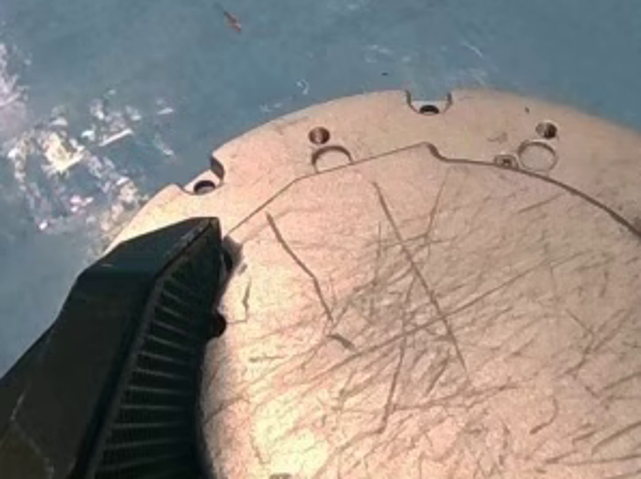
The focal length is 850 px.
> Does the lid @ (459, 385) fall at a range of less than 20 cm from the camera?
yes
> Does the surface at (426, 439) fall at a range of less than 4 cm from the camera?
no
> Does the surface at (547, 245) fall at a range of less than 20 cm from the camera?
yes
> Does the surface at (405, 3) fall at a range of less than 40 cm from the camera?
yes
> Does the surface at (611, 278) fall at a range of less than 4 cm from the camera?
no
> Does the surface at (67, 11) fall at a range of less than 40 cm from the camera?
yes
